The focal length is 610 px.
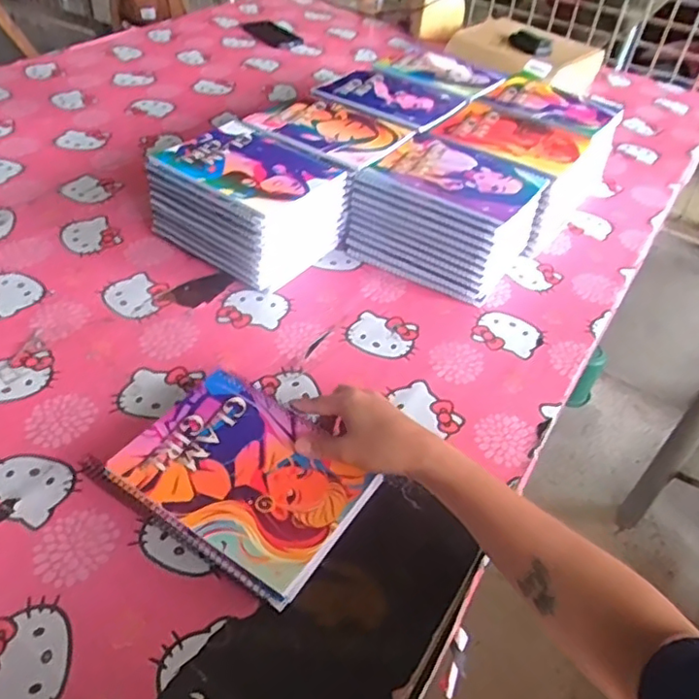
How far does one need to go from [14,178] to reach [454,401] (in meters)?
0.76

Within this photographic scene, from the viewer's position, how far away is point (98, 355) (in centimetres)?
66.9

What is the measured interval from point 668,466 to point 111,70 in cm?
155.9

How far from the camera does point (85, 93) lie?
120.4cm

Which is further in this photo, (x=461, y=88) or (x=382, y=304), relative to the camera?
(x=461, y=88)

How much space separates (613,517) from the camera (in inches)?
66.39

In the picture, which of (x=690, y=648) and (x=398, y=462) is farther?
(x=398, y=462)

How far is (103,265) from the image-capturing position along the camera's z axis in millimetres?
796

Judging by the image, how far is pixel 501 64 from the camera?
55.20 inches

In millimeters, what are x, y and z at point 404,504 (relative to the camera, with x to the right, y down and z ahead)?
(51, 143, 560)

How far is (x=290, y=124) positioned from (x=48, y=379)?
18.89 inches

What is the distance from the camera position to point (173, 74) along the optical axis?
130.7cm

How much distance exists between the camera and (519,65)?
54.18 inches

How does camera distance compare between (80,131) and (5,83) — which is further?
(5,83)

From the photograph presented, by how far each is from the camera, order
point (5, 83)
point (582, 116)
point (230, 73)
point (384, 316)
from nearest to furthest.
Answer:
point (384, 316)
point (582, 116)
point (5, 83)
point (230, 73)

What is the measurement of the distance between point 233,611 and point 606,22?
1792mm

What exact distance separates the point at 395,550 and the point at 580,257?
57.4cm

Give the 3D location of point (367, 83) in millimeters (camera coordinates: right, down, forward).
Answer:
(30, -439, 1005)

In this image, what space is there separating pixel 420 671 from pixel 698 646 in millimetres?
193

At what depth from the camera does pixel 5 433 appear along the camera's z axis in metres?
0.58

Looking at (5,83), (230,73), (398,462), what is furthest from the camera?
(230,73)

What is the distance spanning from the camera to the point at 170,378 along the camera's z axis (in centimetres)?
65.5

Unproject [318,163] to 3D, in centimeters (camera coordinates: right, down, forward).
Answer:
(-4.0, -24.1, 79.0)
